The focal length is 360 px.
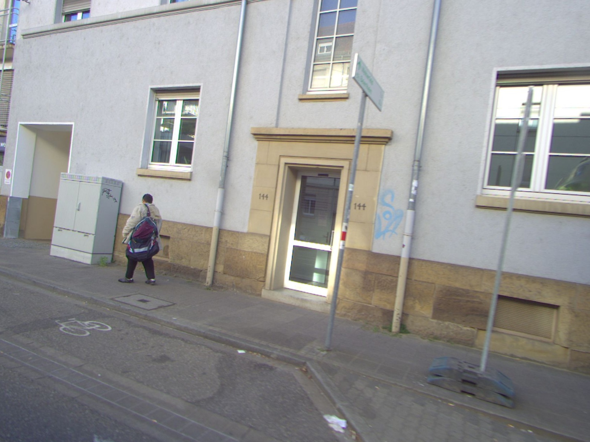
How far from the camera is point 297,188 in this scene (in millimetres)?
6978

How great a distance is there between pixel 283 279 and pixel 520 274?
385 centimetres

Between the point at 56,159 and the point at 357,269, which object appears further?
the point at 56,159

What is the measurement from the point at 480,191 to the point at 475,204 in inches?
7.8

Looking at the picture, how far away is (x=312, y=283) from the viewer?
8.17 metres

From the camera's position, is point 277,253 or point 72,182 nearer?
point 277,253

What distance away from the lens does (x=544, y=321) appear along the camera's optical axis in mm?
4889

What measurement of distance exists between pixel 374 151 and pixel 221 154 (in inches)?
120

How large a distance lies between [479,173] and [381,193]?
1.44 meters

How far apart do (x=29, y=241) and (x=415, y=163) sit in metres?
10.8

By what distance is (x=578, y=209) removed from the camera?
4.62m

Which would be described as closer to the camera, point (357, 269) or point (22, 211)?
point (357, 269)

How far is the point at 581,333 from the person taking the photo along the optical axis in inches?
179

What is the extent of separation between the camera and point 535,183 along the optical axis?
5.10 meters

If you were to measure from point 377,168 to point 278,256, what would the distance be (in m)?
2.31

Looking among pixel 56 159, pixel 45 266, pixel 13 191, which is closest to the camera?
pixel 45 266

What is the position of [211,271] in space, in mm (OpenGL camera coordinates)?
(-1589, -929, -6969)

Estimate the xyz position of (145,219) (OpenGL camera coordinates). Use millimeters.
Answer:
(-2618, 19, -6434)

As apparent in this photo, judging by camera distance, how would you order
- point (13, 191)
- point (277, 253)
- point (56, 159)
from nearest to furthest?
point (277, 253), point (13, 191), point (56, 159)

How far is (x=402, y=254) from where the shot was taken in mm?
5611

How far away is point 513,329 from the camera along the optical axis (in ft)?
16.5

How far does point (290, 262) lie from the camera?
694 cm

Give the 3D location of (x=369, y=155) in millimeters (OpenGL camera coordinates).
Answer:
(1207, 1016, -5871)
